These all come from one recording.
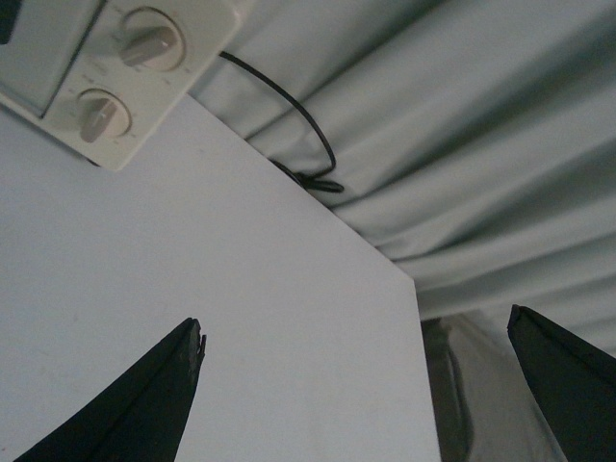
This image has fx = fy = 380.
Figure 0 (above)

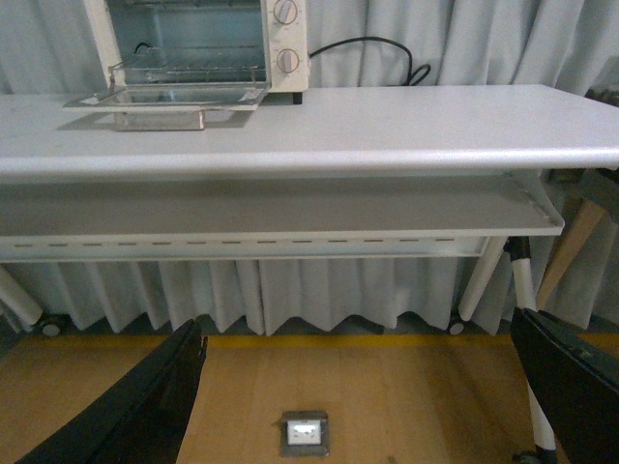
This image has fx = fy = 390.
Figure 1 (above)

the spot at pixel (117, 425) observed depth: 65 mm
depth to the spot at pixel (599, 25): 720 mm
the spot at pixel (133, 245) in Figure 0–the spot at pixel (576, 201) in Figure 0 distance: 559 mm
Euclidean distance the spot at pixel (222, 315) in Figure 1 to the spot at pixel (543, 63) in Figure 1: 988 mm
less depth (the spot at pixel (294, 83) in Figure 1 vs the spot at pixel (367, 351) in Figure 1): The spot at pixel (294, 83) in Figure 1
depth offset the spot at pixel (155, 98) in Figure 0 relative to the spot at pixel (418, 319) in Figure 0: -435 mm
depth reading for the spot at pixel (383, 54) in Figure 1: 788 mm
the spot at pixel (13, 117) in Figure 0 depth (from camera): 305 mm
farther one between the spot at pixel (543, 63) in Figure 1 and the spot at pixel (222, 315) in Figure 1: The spot at pixel (222, 315) in Figure 1
